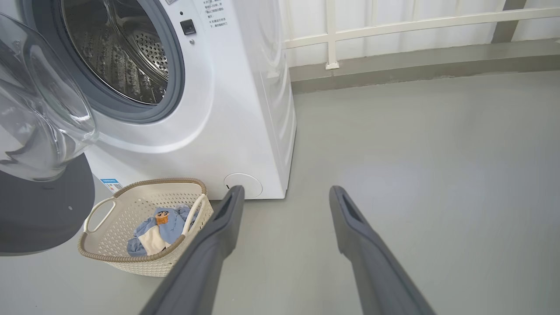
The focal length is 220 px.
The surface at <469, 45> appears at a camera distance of 106 centimeters.
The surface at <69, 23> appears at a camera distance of 45 centimeters.
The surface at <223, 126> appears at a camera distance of 45 centimeters.
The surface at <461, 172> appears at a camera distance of 57 centimeters.
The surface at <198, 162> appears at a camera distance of 54 centimeters.
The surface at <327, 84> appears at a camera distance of 109 centimeters.
